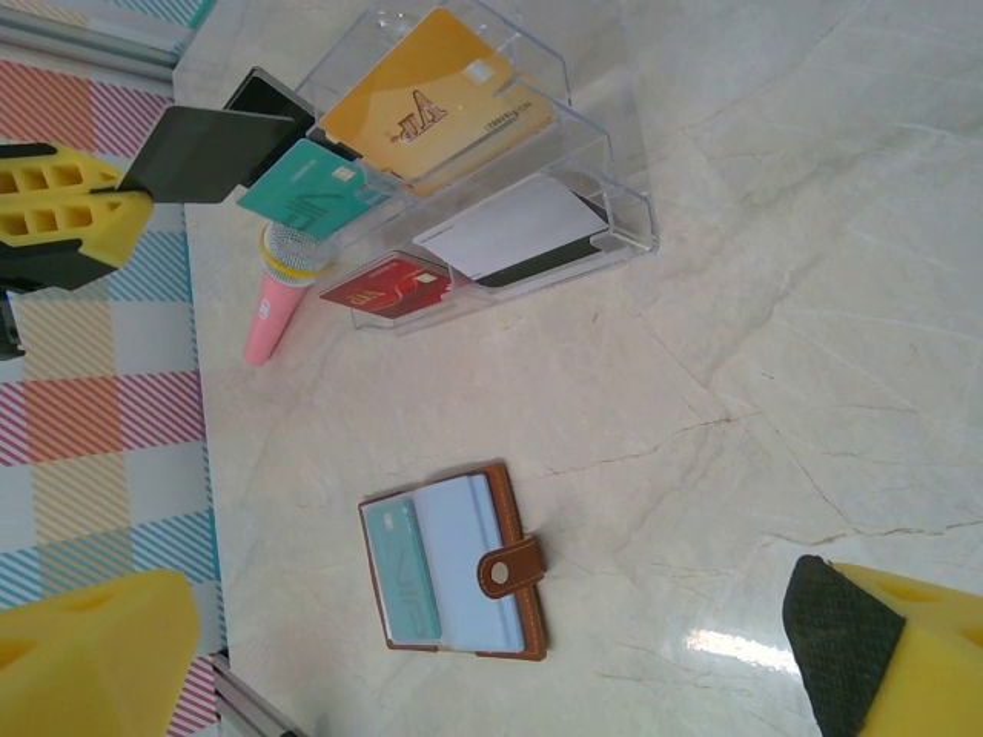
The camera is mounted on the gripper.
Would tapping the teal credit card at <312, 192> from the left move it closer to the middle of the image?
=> yes
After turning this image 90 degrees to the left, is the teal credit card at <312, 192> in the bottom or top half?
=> bottom
